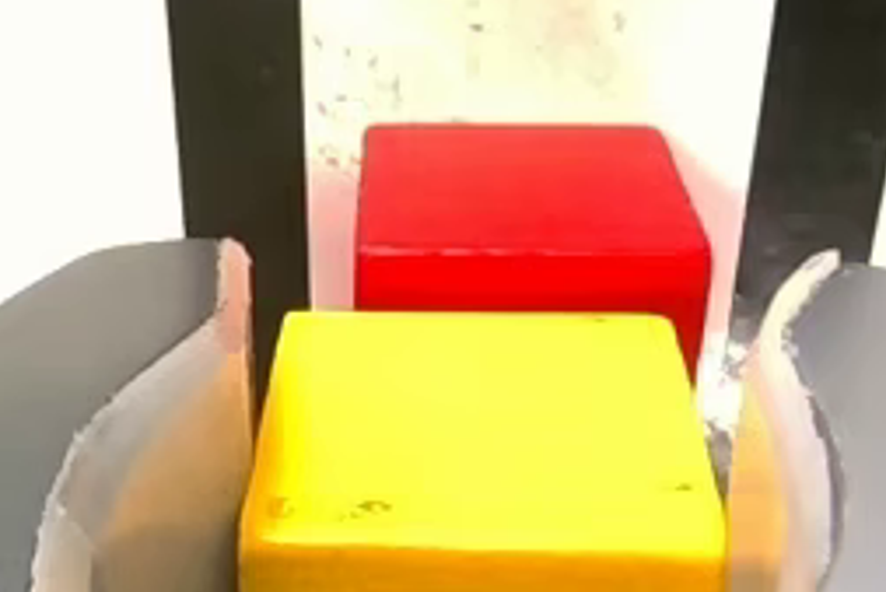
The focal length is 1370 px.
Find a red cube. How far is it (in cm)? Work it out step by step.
Location: (478, 215)
Edges: (360, 215), (708, 254)
Size in pixels = √((708 - 360)² + (254 - 215)²) = 350 px
True size ≈ 3.9 cm
Depth = focal length × true size / size in pixels = 1370 × 3.9 / 350 = 15.3 cm
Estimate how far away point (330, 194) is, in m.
0.196
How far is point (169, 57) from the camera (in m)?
0.188
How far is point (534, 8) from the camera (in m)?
0.180
